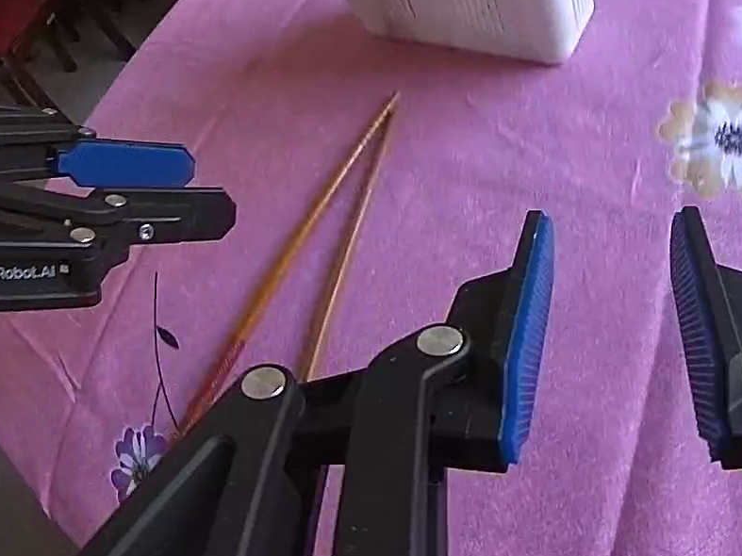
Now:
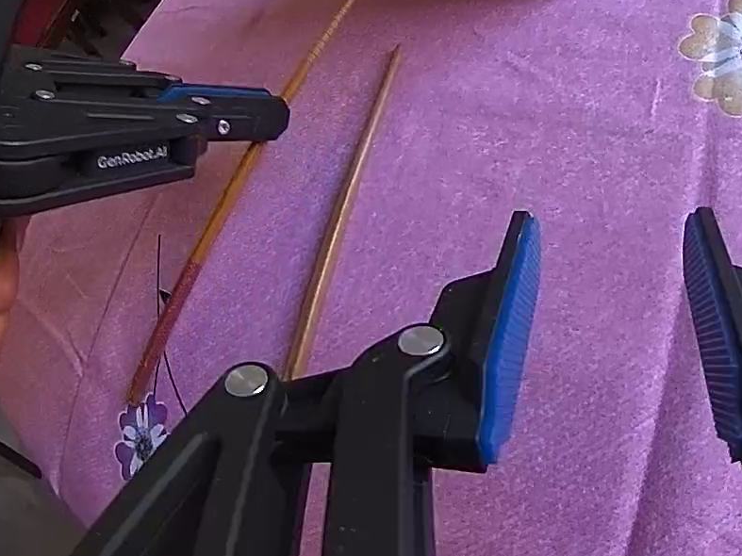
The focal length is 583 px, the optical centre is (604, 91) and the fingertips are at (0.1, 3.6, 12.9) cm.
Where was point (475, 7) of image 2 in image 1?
[468, 76]
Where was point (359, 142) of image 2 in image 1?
[358, 200]
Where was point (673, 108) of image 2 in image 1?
[651, 188]
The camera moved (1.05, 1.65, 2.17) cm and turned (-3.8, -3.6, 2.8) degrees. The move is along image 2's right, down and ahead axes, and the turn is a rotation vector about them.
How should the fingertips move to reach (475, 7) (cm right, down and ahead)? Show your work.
Same point in image 1: (468, 76)
Lens distortion: too large to triangulate
Depth ~ 27.3 cm
Right of the camera ~ -6.2 cm
Down from the camera ~ -4.1 cm
From the fingertips = (right, down, depth) - fingertips = (-6.2, -4.1, 27.3) - (0.1, 3.6, 12.9) = (-6.3, -7.7, 14.4) cm
Between the fingers? no
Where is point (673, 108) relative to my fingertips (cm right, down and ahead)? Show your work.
Same point in image 1: (651, 188)
Lens distortion: small
Without the rotation = (651, 188) rotated by (3.8, 3.6, -2.8) degrees = (691, 146)
Shift in y = 146 - 108 = 38 px
Pixels from centre = 146 - 91 = 55 px
Depth = (focal length * move down - pixels from centre * move ahead) / shift = (583 * 1.65 - 55 * 2.17) / 38 = (961.95 - 119.35) / 38 = 842.6 / 38 = 22.2 cm
Right of the camera = (x - centre x) * depth / focal length = (673 - 604) * 22.2 / 583 = 2.6 cm
Down from the camera = (y - centre y) * depth / focal length = (108 - 91) * 22.2 / 583 = 0.6 cm
From the fingertips = (right, down, depth) - fingertips = (2.6, 0.6, 22.2) - (0.1, 3.6, 12.9) = (2.5, -3.0, 9.3) cm
Between the fingers? no
